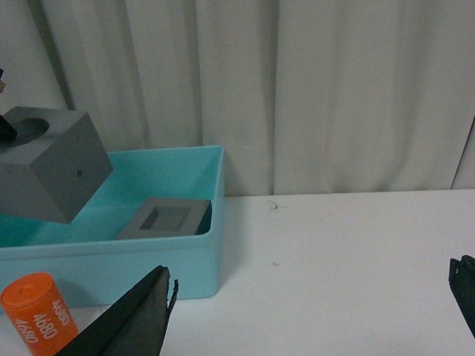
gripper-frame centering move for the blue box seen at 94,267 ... 0.20 m left; 0.20 m down
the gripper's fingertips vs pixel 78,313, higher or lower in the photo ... higher
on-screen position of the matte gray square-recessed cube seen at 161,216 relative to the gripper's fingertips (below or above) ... above
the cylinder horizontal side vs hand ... left
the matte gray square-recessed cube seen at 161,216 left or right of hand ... left
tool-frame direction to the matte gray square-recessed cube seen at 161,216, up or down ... down
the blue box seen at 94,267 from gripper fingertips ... 0.35 m
